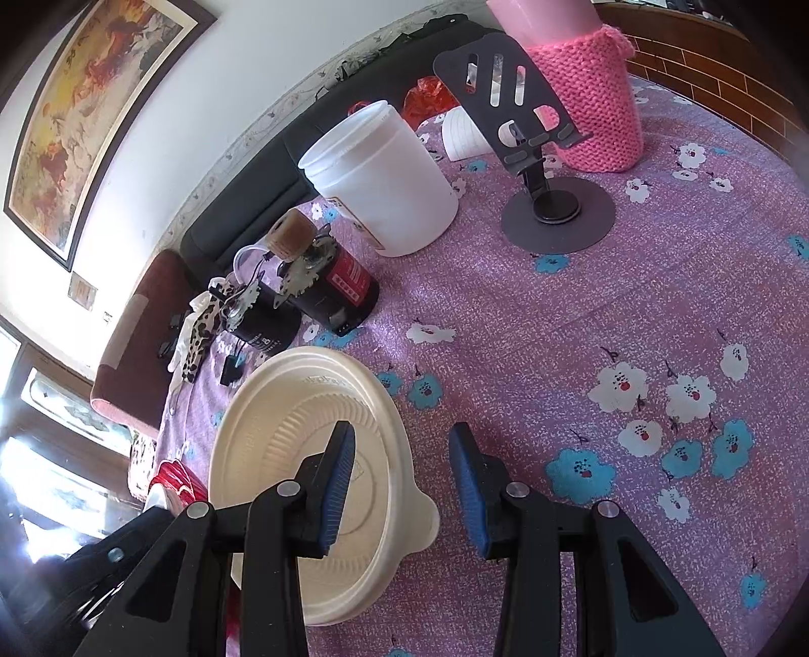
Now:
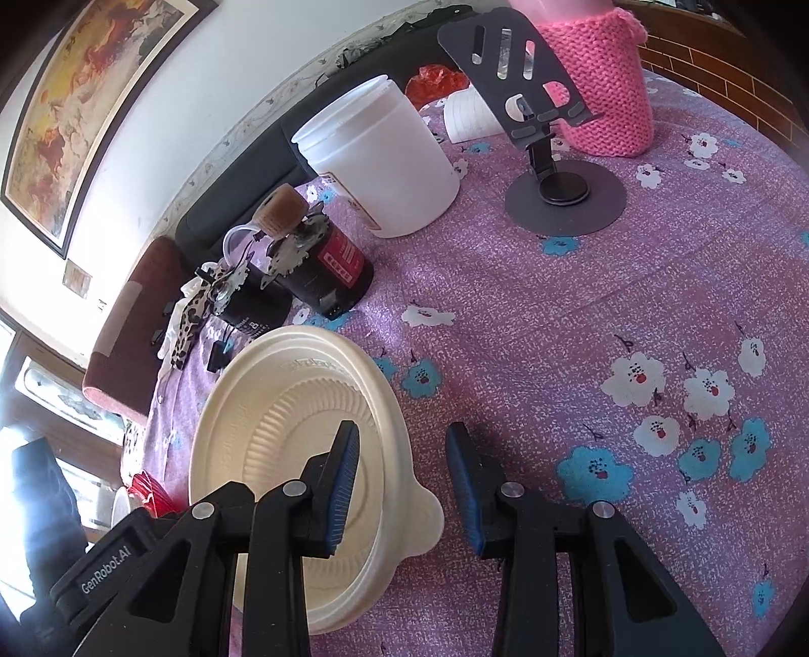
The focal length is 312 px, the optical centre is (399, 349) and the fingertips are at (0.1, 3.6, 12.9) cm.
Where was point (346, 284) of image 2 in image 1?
[354, 303]
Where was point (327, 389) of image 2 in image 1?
[337, 403]
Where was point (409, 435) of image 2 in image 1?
[412, 442]
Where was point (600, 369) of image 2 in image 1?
[587, 378]
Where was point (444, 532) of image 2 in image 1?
[444, 530]
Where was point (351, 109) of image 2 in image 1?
[354, 137]
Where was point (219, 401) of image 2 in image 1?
[235, 416]
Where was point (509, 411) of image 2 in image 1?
[503, 419]
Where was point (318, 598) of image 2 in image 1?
[325, 594]
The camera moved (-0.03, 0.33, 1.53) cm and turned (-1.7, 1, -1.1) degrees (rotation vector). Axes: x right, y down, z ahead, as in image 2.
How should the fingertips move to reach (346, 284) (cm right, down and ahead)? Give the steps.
In image 1: (354, 303)
Lens distortion: small
Corrected for the turn = (354, 303) rotated by (1.7, -1, 1.1) degrees = (349, 292)
Disparity in y = 292 - 284 = 8 px, too small to triangulate
Estimated depth: about 20.4 cm
Right of the camera = (x - centre x) * depth / focal length = (346 - 399) * 20.4 / 312 = -3.5 cm
Down from the camera = (y - centre y) * depth / focal length = (284 - 349) * 20.4 / 312 = -4.2 cm
From the fingertips = (right, down, depth) - fingertips = (-3.5, -4.2, 20.4) - (0.1, 3.6, 12.9) = (-3.6, -7.8, 7.5) cm
Would closing now pinch that exact spot? no
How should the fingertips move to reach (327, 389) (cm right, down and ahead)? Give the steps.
In image 1: (337, 403)
Lens distortion: small
Corrected for the turn = (337, 403) rotated by (1.7, -1, 1.1) degrees = (331, 392)
Disparity in x = 331 - 327 = 4 px, too small to triangulate
Estimated depth: about 16.8 cm
Right of the camera = (x - centre x) * depth / focal length = (327 - 399) * 16.8 / 312 = -3.9 cm
Down from the camera = (y - centre y) * depth / focal length = (389 - 349) * 16.8 / 312 = 2.2 cm
From the fingertips = (right, down, depth) - fingertips = (-3.9, 2.2, 16.8) - (0.1, 3.6, 12.9) = (-4.0, -1.4, 3.9) cm
Would closing now pinch that exact spot? no
